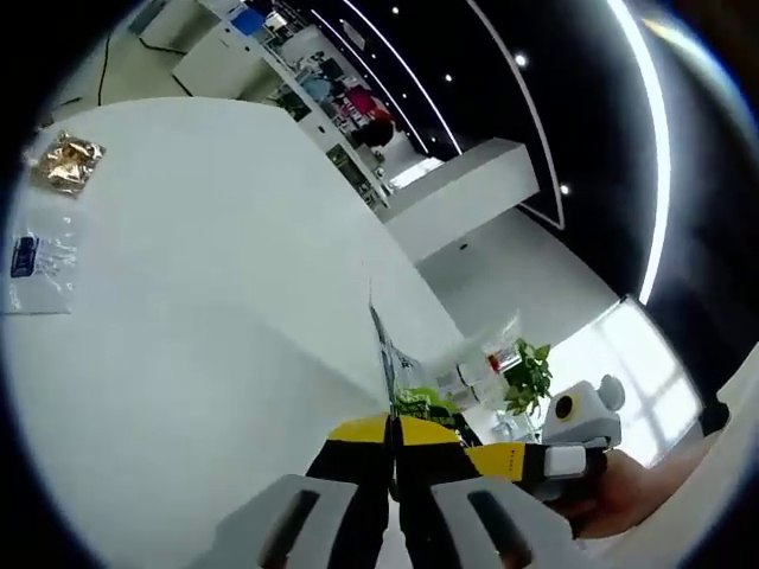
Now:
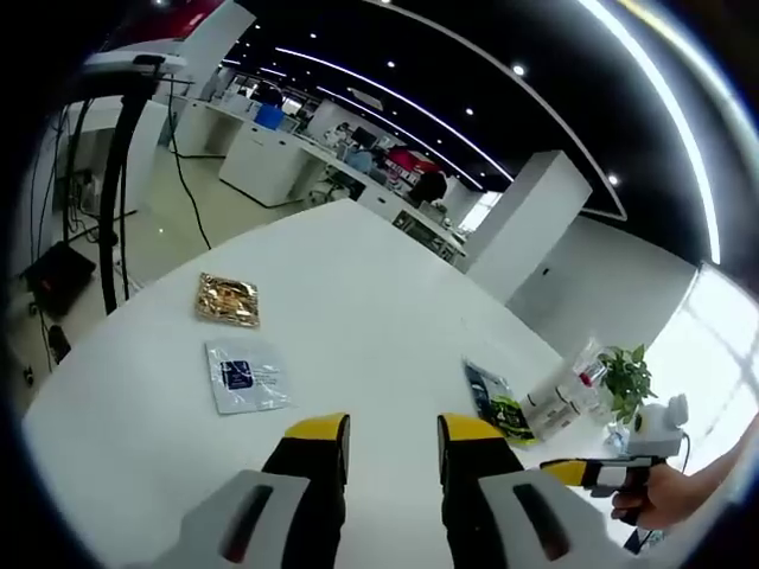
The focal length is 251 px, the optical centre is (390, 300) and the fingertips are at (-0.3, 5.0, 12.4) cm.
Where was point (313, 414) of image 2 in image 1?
[95, 332]
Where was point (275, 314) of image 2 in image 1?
[112, 186]
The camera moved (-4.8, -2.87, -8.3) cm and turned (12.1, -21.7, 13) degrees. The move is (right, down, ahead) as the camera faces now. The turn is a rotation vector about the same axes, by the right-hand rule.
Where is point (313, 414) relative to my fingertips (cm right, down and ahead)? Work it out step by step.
Match in image 1: (95, 332)
Lens distortion: too large to triangulate
Depth by eye ≈ 17.1 cm
Right of the camera ≈ -5.9 cm
Down from the camera ≈ 8.6 cm
From the fingertips = (right, down, depth) - fingertips = (-5.9, 8.6, 17.1) - (-0.3, 5.0, 12.4) = (-5.6, 3.6, 4.7) cm
Would closing now pinch that exact spot? no
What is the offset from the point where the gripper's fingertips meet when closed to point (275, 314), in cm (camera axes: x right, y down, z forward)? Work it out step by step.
Match in image 1: (112, 186)
Lens distortion: too large to triangulate
Depth by eye ≈ 22.9 cm
Right of the camera ≈ -11.3 cm
Down from the camera ≈ 1.4 cm
From the fingertips = (right, down, depth) - fingertips = (-11.3, 1.4, 22.9) - (-0.3, 5.0, 12.4) = (-11.0, -3.6, 10.5) cm
Would closing now pinch that exact spot? no
